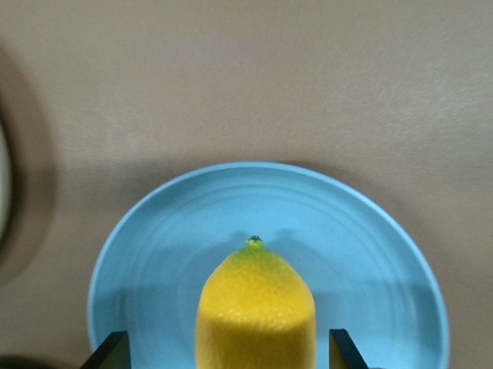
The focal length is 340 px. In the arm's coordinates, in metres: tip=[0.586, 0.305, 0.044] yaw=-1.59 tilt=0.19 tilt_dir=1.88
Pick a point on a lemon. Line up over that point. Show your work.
Lemon: at (255, 323)
Where the gripper would land: (230, 334)
Error right in the picture ~ 0.015 m
Error up in the picture ~ 0.014 m
Picture right, in the arm's axes = (cos(yaw), sin(yaw)) = (cos(-1.59), sin(-1.59)) = (-0.019, -1.000)
Picture up, in the arm's axes = (-sin(yaw), cos(yaw)) = (1.000, -0.019)
Move = error right * picture right + error up * picture up = 0.015 * (-0.019, -1.000) + 0.014 * (1.000, -0.019) = (0.014, -0.015) m
Goal = tip + move = (0.586, 0.305) + (0.014, -0.015) = (0.600, 0.290) m
Length of the move = sqrt(0.014**2 + (-0.015)**2) = 0.021 m
Lined up to begin with (within 0.02 m)? 0.021 >= 0.02, so no
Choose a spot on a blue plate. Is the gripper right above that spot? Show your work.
Blue plate: at (369, 279)
Where the gripper would land: (230, 334)
Error right in the picture ~ 0.070 m
Error up in the picture ~ 0.017 m
Picture right, in the arm's axes = (cos(yaw), sin(yaw)) = (cos(-1.59), sin(-1.59)) = (-0.019, -1.000)
Picture up, in the arm's axes = (-sin(yaw), cos(yaw)) = (1.000, -0.019)
Move = error right * picture right + error up * picture up = 0.070 * (-0.019, -1.000) + 0.017 * (1.000, -0.019) = (0.016, -0.070) m
Goal = tip + move = (0.586, 0.305) + (0.016, -0.070) = (0.602, 0.235) m
Length of the move = sqrt(0.016**2 + (-0.070)**2) = 0.072 m
Lined up (within 0.02 m)? 0.072 >= 0.02, so no
